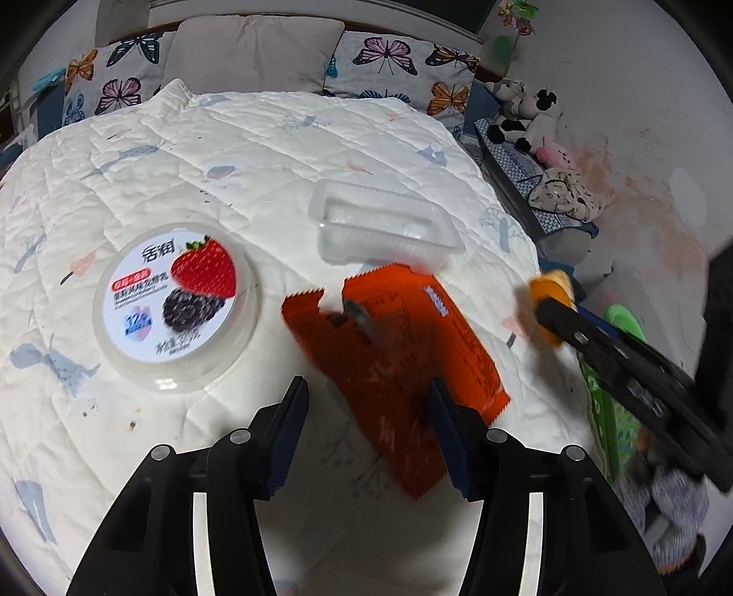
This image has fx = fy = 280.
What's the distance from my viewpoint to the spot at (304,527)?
approximately 9.3 centimeters
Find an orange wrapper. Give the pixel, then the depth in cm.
(394,352), 13.0 centimeters
